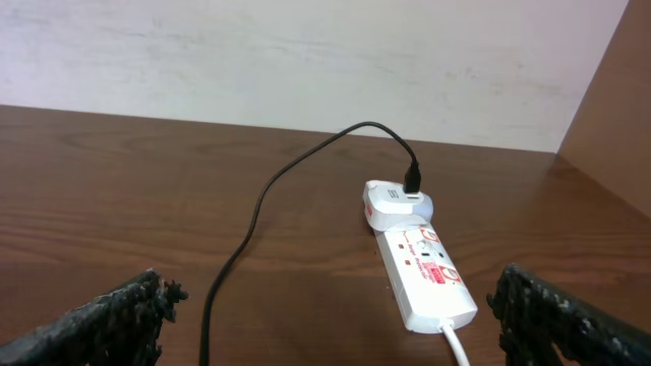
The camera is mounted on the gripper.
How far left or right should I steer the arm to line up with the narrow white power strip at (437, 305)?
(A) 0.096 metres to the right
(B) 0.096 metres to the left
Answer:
A
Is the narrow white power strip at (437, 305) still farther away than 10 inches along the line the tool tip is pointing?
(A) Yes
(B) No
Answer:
B
